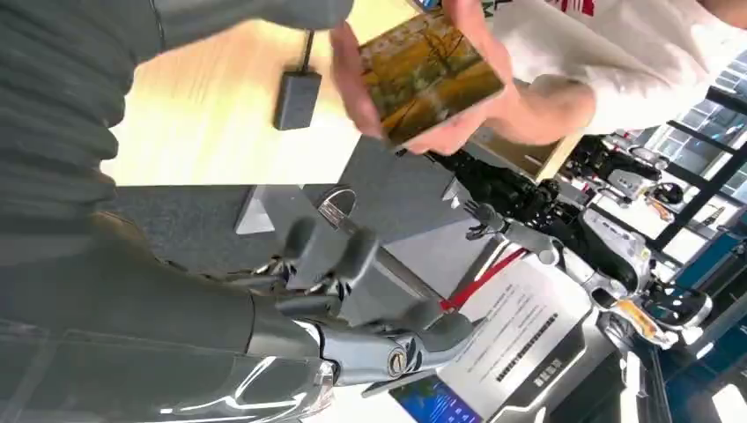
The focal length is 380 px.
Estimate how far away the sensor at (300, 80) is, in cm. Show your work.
Physical span: about 4.9 cm
Endpoints: (281, 76), (319, 85)
Apparent span = sqrt((319 - 281)^2 + (85 - 76)^2) = 39 px
Depth = focal length * physical span / apparent span = 380 * 4.9 / 39 = 47.7 cm
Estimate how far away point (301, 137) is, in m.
0.53
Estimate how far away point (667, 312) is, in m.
1.68
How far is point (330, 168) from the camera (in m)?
0.63
